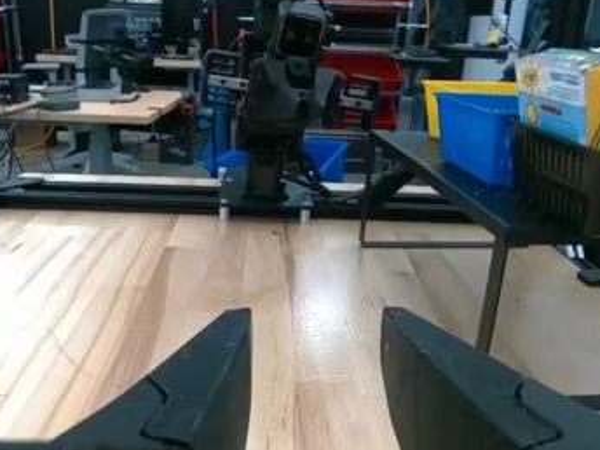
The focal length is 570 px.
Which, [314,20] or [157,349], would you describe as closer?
[157,349]

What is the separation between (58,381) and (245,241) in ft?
1.018

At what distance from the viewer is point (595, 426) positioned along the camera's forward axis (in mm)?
63

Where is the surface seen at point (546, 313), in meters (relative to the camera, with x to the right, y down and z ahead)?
(0.231, 0.083, 0.540)

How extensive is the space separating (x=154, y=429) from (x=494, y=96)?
1.651ft

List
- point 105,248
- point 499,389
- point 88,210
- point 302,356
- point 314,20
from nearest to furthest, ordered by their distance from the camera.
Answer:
point 499,389 < point 302,356 < point 314,20 < point 105,248 < point 88,210

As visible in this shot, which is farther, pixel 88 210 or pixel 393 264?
pixel 88 210

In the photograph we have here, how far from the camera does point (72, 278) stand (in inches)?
21.69

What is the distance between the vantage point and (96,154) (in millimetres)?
2149

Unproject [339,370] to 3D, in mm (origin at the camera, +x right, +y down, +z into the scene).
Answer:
(29, 111, 430)

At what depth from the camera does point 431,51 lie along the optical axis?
13.868 ft

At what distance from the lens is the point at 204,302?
20.42 inches

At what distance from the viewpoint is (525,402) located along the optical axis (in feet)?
0.225

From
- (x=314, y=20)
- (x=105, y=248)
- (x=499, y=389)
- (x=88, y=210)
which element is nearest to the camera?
(x=499, y=389)

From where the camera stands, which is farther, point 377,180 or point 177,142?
point 177,142

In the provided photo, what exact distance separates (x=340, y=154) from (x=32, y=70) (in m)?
2.292

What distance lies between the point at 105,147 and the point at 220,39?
2672mm

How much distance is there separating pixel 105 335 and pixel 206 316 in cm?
8.8

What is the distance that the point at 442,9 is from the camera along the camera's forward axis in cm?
441.8

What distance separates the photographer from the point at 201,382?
7.3 centimetres

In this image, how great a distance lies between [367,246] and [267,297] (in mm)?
180

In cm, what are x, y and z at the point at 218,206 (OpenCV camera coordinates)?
(-11.0, -2.4, 75.4)

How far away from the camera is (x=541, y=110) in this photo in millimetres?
357
